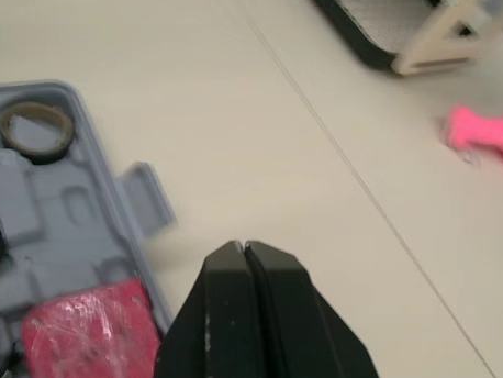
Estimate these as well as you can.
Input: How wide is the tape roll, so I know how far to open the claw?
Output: ~1.7 inches
